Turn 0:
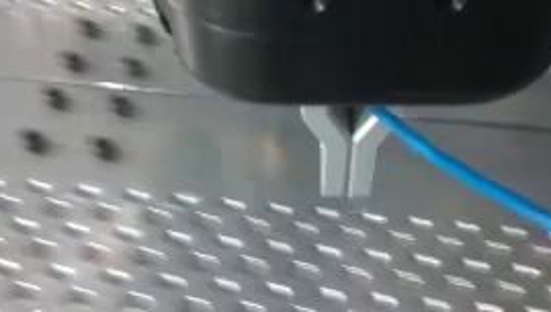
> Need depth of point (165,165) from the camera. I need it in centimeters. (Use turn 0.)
The camera is 27.9 cm from point (165,165).
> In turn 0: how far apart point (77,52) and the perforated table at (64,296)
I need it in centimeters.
I'd say 15.0 cm.
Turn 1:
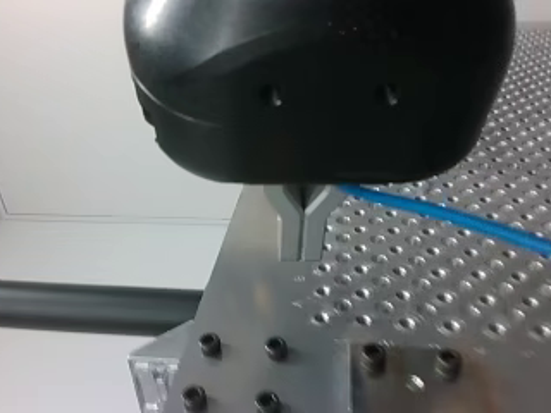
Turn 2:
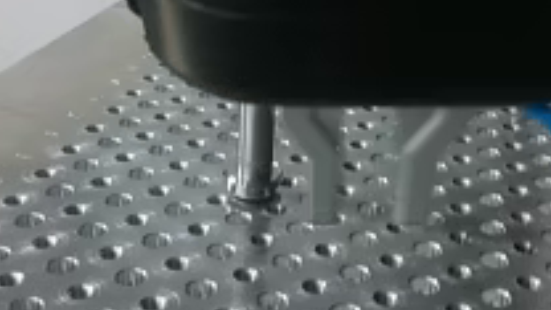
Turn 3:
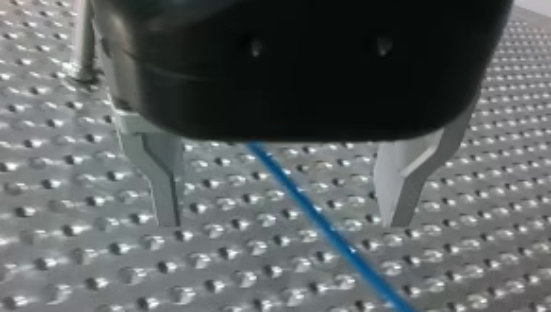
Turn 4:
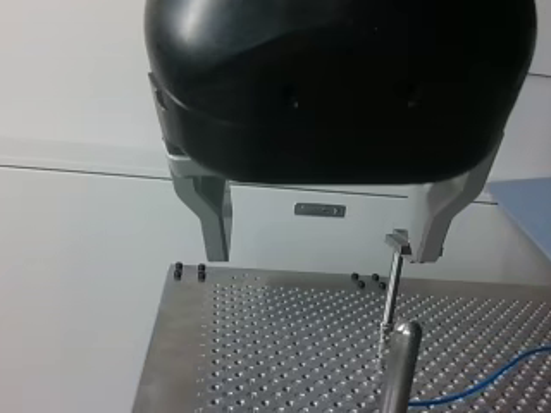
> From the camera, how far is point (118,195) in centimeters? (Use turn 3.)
Roughly 24.6 cm from the viewpoint.
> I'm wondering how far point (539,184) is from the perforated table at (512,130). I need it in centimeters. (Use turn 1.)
About 9.7 cm apart.
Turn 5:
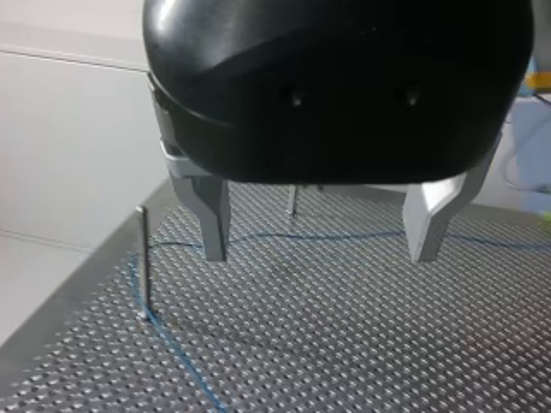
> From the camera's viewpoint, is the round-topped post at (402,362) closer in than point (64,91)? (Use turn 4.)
yes
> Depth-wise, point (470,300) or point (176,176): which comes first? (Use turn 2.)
Point (470,300), it seems.
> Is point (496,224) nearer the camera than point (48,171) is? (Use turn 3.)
no
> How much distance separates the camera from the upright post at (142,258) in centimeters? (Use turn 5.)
It's 60.8 cm away.
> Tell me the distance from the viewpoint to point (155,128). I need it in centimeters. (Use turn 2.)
Somewhere near 31.6 cm.
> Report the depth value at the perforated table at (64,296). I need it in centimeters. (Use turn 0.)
Somewhere near 22.9 cm.
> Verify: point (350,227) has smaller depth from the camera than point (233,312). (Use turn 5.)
no
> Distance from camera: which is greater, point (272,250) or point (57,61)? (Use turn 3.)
Point (57,61), I'd say.
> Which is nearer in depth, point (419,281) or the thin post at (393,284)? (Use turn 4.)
The thin post at (393,284), it seems.
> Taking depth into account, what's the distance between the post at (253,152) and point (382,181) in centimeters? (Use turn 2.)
Around 5.3 cm, point to point.
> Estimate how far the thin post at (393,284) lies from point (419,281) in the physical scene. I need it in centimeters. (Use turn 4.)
The distance is about 18.1 cm.
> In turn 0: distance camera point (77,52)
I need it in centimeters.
Estimated at 33.3 cm.
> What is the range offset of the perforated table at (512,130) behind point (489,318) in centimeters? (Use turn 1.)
Looks like 19.2 cm.
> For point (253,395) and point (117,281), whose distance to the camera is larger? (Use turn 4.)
Point (117,281) is the farther one.
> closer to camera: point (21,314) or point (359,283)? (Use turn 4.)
That's point (359,283).
